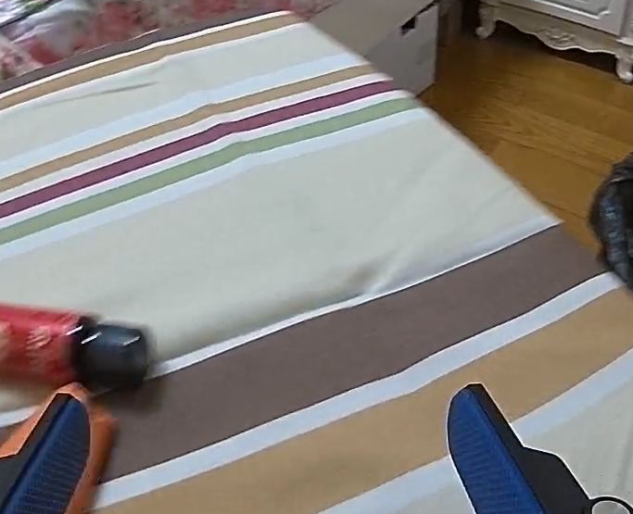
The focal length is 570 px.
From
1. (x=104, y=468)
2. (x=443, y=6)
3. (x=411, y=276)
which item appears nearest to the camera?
(x=104, y=468)

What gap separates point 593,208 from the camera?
333 millimetres

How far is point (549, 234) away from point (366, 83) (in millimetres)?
133

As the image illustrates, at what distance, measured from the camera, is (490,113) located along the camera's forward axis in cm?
142.1

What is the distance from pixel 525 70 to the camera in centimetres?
159.3

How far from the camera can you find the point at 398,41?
1.267 m

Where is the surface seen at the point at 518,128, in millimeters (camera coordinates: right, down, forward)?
(523, -327, 1374)

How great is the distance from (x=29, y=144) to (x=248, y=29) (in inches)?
6.47

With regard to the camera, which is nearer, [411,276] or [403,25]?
[411,276]

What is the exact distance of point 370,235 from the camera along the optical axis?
21.3cm

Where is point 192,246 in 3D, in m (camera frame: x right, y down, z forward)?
(-0.047, -0.004, 0.214)

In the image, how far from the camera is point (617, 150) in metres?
1.319

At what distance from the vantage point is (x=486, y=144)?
1.328 meters

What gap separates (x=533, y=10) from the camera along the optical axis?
1.576 m

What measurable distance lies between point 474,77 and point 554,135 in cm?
32.8

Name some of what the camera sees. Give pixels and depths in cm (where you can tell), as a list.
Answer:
- red can (24,342): 15.9 cm
- orange scrap (89,467)
- striped table (168,207): 23.0 cm

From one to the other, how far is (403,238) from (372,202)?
0.076ft

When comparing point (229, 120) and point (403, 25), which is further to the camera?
point (403, 25)
